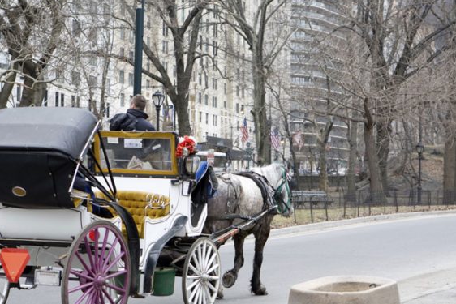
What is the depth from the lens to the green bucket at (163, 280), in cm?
964.1
